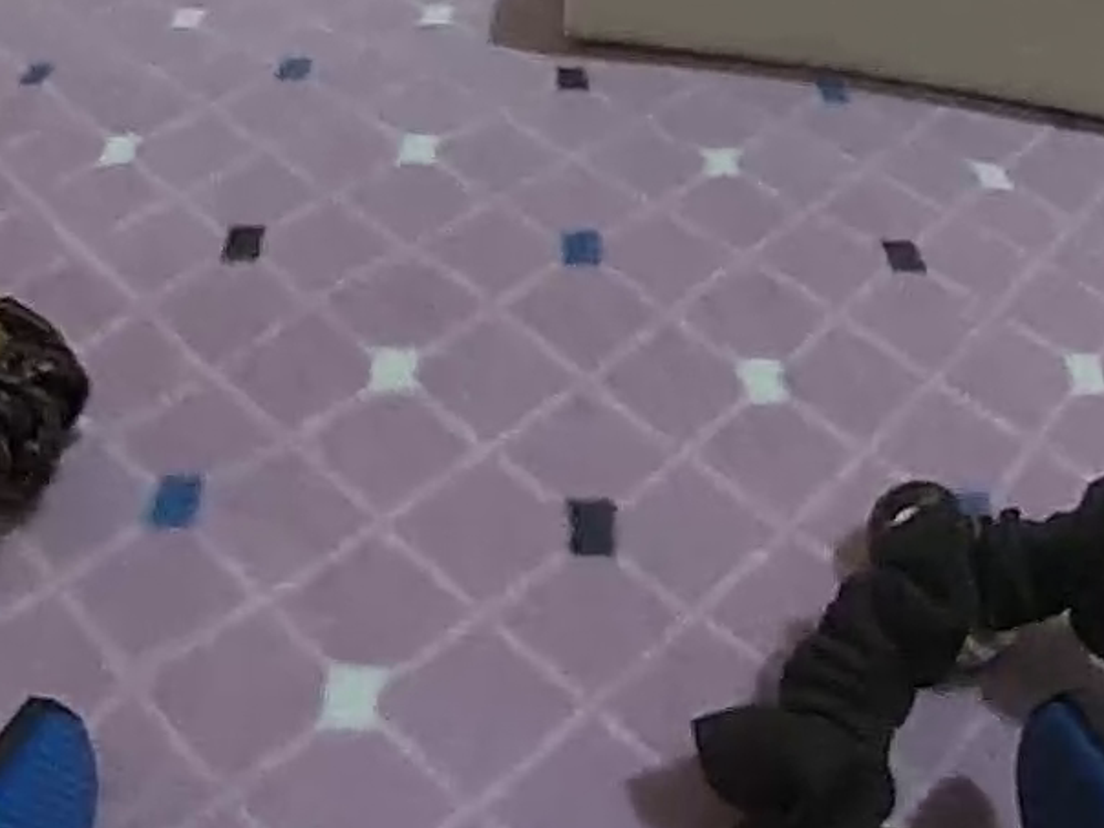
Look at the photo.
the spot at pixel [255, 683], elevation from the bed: 0.0 cm
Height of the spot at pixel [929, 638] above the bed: 1.8 cm
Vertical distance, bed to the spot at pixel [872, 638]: 1.8 cm
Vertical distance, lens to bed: 12.1 cm
